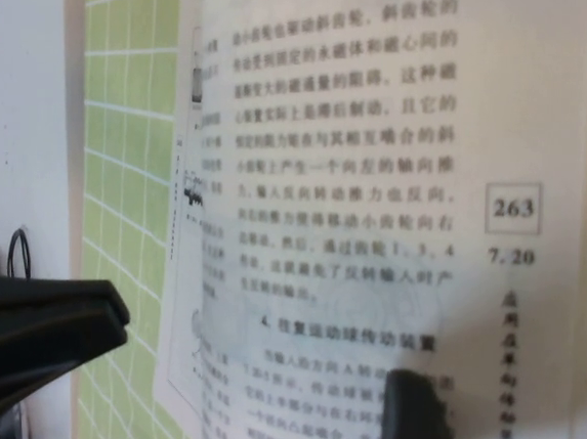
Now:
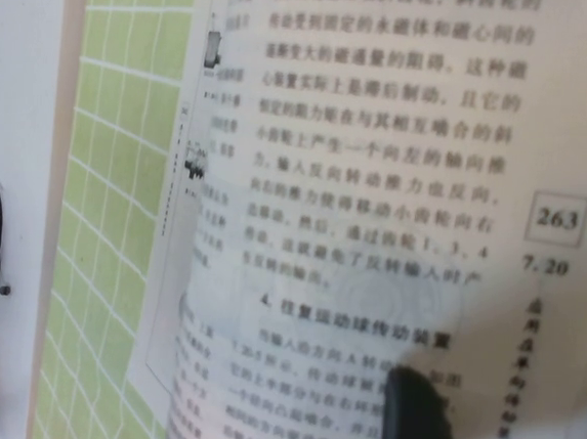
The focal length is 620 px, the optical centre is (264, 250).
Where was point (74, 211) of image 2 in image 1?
[93, 245]
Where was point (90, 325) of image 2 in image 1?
[118, 352]
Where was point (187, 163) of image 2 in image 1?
[186, 190]
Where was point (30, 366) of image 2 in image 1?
[68, 397]
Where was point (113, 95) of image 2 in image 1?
[117, 134]
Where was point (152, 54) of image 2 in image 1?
[147, 93]
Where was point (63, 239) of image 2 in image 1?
[86, 273]
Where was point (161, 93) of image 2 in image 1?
[159, 129]
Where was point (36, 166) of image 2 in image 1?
[55, 205]
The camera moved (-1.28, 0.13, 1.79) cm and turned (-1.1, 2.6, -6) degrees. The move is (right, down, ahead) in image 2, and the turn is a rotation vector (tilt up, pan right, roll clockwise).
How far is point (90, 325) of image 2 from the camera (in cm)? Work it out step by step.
Match in image 1: (118, 352)
Lens distortion: small
Without the rotation = (118, 352) rotated by (1.1, -2.6, 6) degrees = (79, 324)
Parallax in x = 79 - 90 = -11 px
Pixels from centre = 79 - 264 = -185 px
Depth = (focal length * move right - pixels from centre * move ahead) / parallax = (620 * (-1.28) - (-185) * 1.79) / (-11) = (-793.6 - (-331.15)) / (-11) = -462.45 / (-11) = 42.0 cm
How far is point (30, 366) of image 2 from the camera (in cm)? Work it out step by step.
Match in image 1: (68, 397)
Lens distortion: small
Without the rotation = (68, 397) rotated by (1.1, -2.6, 6) degrees = (24, 364)
Parallax in x = 24 - 30 = -6 px, too small to triangulate
Depth by eye: about 60.2 cm
